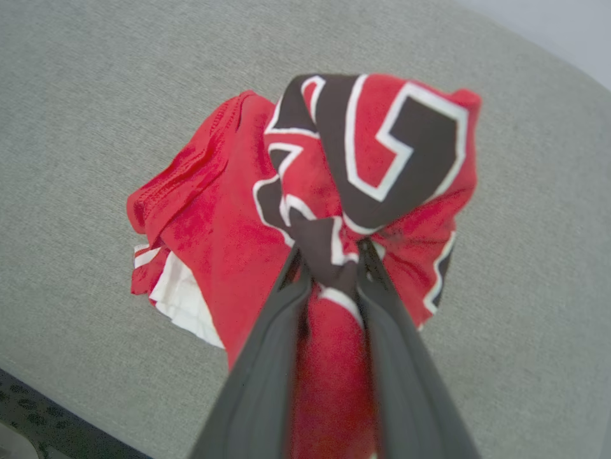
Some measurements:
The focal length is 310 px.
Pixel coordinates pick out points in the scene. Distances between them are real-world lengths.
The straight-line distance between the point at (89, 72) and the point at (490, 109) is 0.35 metres.
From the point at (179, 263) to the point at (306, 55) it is 0.21 metres.
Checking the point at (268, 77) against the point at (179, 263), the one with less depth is the point at (179, 263).
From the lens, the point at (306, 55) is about 0.27 metres away.
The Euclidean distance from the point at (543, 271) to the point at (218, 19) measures 0.36 metres.
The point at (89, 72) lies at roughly 0.25 metres from the camera.
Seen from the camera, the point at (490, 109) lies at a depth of 0.28 metres.
